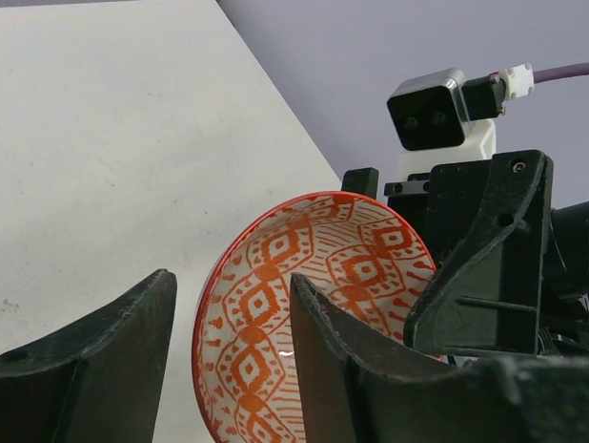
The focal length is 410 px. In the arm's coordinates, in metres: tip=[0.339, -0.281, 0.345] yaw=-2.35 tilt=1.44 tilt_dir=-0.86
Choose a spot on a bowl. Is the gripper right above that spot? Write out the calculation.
Bowl: at (332, 236)
Spot straight below the gripper: (49, 396)
Error right in the image ≈ 0.042 m
Error up in the image ≈ 0.026 m
Image right, in the arm's axes = (cos(yaw), sin(yaw)) = (cos(-2.35), sin(-2.35)) = (-0.703, -0.711)
Image up, in the arm's axes = (-sin(yaw), cos(yaw)) = (0.711, -0.703)
Move = error right * image right + error up * image up = 0.042 * (-0.703, -0.711) + 0.026 * (0.711, -0.703) = (-0.011, -0.048) m
New position = tip + move = (0.339, -0.281) + (-0.011, -0.048) = (0.328, -0.329) m
Distance to move = sqrt((-0.011)^2 + (-0.048)^2) = 0.049 m
Lined up (within 0.02 m)? 0.049 >= 0.02, so no
